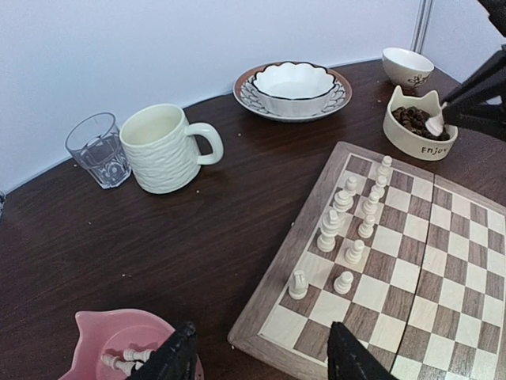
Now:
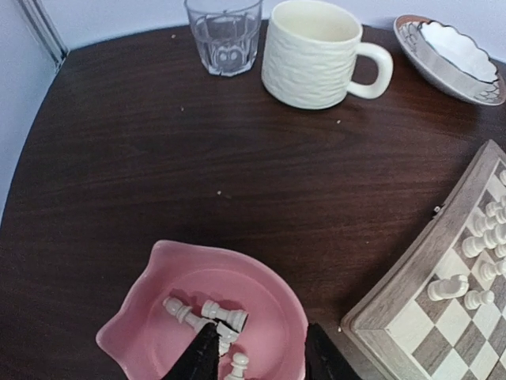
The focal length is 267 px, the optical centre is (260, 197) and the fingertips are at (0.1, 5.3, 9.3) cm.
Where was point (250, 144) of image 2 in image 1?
[137, 233]
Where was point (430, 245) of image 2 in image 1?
[282, 256]
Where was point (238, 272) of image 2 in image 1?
[141, 325]
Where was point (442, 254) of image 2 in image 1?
[297, 259]
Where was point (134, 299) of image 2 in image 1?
[78, 359]
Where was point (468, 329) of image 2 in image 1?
[351, 310]
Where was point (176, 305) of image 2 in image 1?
[108, 358]
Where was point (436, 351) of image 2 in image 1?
[320, 339]
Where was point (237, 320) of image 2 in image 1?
[145, 356]
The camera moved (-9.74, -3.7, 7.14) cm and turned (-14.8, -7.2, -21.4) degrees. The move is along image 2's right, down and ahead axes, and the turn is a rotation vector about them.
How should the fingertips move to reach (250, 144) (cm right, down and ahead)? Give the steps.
Same point in image 1: (137, 233)
Lens distortion: too large to triangulate
Estimated depth ≈ 25.1 cm
Right of the camera = (x − centre x) × depth / focal length = (250 − 260) × 25.1 / 267 = -0.9 cm
Down from the camera = (y − centre y) × depth / focal length = (144 − 197) × 25.1 / 267 = -5.0 cm
Offset = (right, down, depth) − fingertips = (-0.9, -5.0, 25.1) − (0.1, 5.3, 9.3) = (-1.0, -10.3, 15.8) cm
Between the fingers? no
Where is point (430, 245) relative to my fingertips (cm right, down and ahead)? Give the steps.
Same point in image 1: (282, 256)
Lens distortion: too large to triangulate
Estimated depth ≈ 18.8 cm
Right of the camera ≈ 14.1 cm
Down from the camera ≈ 3.9 cm
Offset = (right, down, depth) − fingertips = (14.1, 3.9, 18.8) − (0.1, 5.3, 9.3) = (14.0, -1.4, 9.5) cm
Between the fingers? no
